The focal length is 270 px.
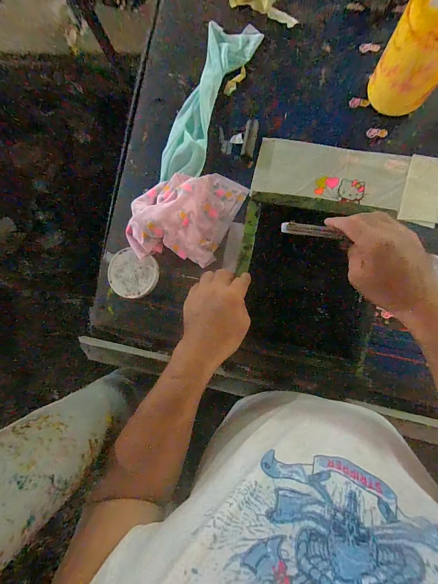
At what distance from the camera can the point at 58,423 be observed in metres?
0.342

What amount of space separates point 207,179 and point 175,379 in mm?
352

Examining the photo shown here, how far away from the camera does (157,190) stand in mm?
495

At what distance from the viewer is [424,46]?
35.3cm

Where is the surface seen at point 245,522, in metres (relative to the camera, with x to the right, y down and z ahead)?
(0.023, 0.200, 0.237)

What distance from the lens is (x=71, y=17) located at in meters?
1.722

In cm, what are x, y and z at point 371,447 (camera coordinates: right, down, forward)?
(17.6, 17.9, 31.5)

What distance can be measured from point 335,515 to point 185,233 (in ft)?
1.398

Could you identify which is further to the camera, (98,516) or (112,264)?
(112,264)

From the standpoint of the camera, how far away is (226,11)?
1.727 ft

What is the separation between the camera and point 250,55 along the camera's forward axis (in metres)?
0.510

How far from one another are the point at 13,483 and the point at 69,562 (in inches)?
4.14

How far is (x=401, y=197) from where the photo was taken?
464 millimetres

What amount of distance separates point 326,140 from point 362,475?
509mm

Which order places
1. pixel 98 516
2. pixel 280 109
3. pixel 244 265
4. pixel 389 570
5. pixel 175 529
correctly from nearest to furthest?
pixel 389 570 → pixel 175 529 → pixel 98 516 → pixel 244 265 → pixel 280 109

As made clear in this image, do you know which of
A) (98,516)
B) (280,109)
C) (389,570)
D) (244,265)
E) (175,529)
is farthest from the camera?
(280,109)

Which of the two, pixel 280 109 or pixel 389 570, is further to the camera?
pixel 280 109

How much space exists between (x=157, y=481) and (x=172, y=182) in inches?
18.05

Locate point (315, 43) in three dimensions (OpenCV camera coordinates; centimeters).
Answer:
(17.8, -45.7, 50.3)

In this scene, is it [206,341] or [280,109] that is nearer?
[206,341]

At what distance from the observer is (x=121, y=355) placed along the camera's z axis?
51.8cm

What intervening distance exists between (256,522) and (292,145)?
1.773 feet

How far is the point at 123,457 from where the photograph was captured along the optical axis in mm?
345
